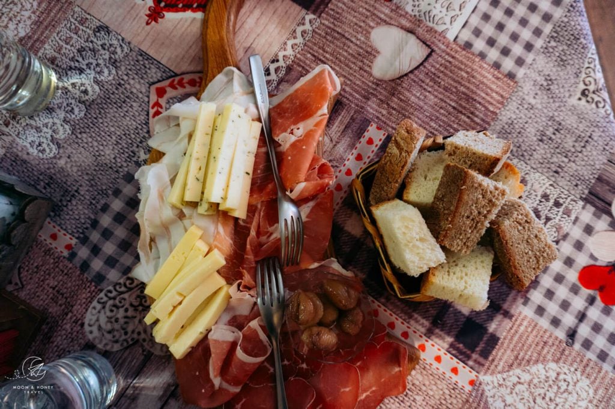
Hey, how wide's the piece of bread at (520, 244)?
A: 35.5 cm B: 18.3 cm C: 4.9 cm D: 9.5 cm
C
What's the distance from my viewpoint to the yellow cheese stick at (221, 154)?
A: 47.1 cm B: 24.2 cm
A
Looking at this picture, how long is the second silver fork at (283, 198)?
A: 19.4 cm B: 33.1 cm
A
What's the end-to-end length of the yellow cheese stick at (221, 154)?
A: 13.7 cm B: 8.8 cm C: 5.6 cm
B
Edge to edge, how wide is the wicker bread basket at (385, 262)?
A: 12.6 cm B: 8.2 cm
A
